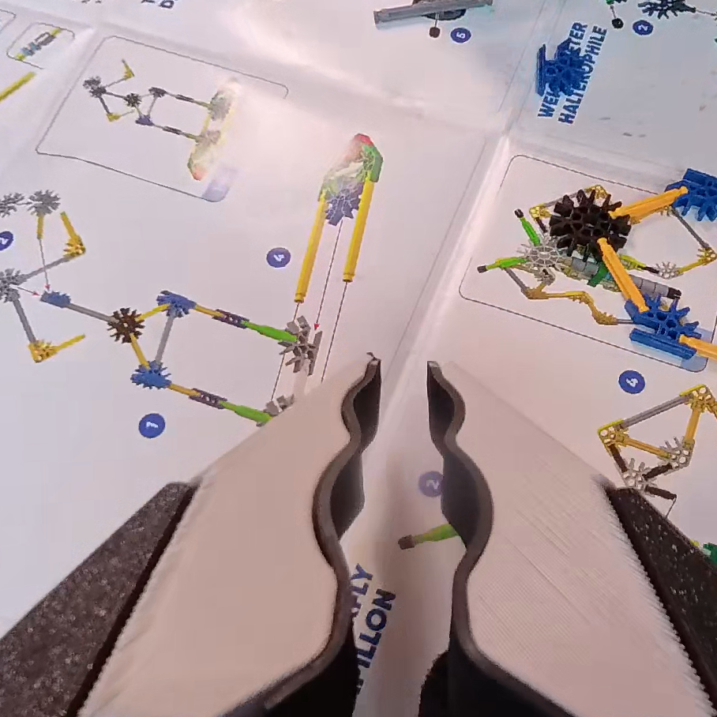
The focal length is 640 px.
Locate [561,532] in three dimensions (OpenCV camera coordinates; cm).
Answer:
(2.8, 2.5, 8.4)

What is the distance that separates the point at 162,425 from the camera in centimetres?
17.1

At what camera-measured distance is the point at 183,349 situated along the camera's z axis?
7.13 inches

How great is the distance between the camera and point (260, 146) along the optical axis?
0.697ft

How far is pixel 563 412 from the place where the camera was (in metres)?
0.162

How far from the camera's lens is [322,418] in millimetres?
113

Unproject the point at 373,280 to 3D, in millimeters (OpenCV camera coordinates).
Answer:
(5, -20, 186)

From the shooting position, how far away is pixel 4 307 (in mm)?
192

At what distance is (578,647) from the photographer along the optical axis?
0.219ft

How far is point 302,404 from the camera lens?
118mm

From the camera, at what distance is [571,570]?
0.253 feet

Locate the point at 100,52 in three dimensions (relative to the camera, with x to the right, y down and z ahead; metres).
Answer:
(-0.085, -0.100, 0.238)
